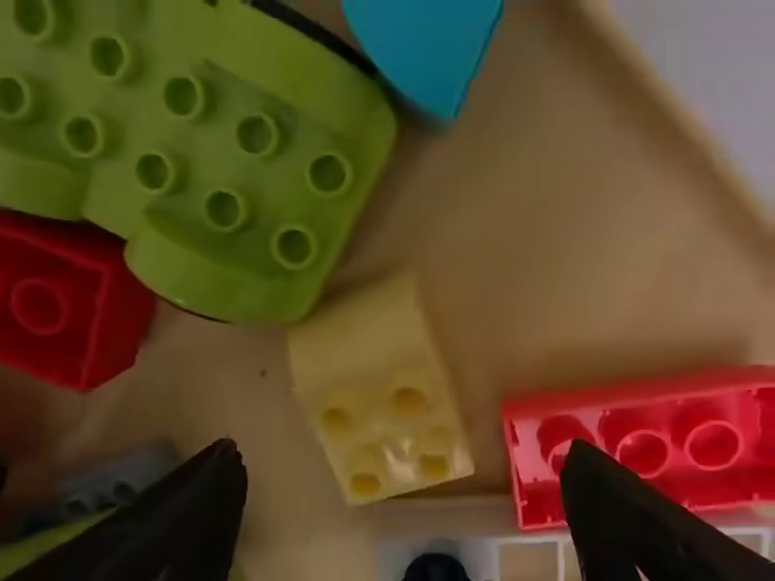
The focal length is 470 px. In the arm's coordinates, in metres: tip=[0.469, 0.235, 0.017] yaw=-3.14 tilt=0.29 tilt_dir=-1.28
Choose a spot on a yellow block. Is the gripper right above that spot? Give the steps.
Yellow block: pixel (382, 393)
Where the gripper would land: (406, 429)
Error right in the picture ≈ -0.005 m
Error up in the picture ≈ 0.009 m
Picture right, in the arm's axes = (cos(yaw), sin(yaw)) = (cos(-3.14), sin(-3.14)) = (-1.000, -0.002)
Picture up, in the arm's axes = (-sin(yaw), cos(yaw)) = (0.002, -1.000)
Move = error right × picture right + error up × picture up = -0.005 × (-1.000, -0.002) + 0.009 × (0.002, -1.000) = (0.005, -0.009) m
New position = tip + move = (0.469, 0.235) + (0.005, -0.009) = (0.474, 0.226) m
Distance to move = √(0.005² + (-0.009)²) = 0.010 m
Lined up (within 0.02 m)? 0.010 < 0.02, so yes
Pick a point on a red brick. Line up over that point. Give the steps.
Red brick: pixel (65, 301)
Where the gripper would land: (406, 429)
Error right in the picture ≈ -0.074 m
Error up in the picture ≈ 0.032 m
Picture right, in the arm's axes = (cos(yaw), sin(yaw)) = (cos(-3.14), sin(-3.14)) = (-1.000, -0.002)
Picture up, in the arm's axes = (-sin(yaw), cos(yaw)) = (0.002, -1.000)
Move = error right × picture right + error up × picture up = -0.074 × (-1.000, -0.002) + 0.032 × (0.002, -1.000) = (0.074, -0.032) m
New position = tip + move = (0.469, 0.235) + (0.074, -0.032) = (0.543, 0.203) m
Distance to move = √(0.074² + (-0.032)²) = 0.081 m
Lined up before the move (within 0.02 m)? 0.081 ≥ 0.02, so no
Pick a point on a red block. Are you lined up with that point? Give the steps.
Red block: pixel (642, 442)
Where the gripper would land: (406, 429)
Error right in the picture ≈ 0.056 m
Error up in the picture ≈ -0.003 m
Picture right, in the arm's axes = (cos(yaw), sin(yaw)) = (cos(-3.14), sin(-3.14)) = (-1.000, -0.002)
Picture up, in the arm's axes = (-sin(yaw), cos(yaw)) = (0.002, -1.000)
Move = error right × picture right + error up × picture up = 0.056 × (-1.000, -0.002) + (-0.003) × (0.002, -1.000) = (-0.056, 0.003) m
New position = tip + move = (0.469, 0.235) + (-0.056, 0.003) = (0.413, 0.238) m
Distance to move = √((-0.056)² + 0.003²) = 0.056 m
Lined up (within 0.02 m)? 0.056 ≥ 0.02, so no
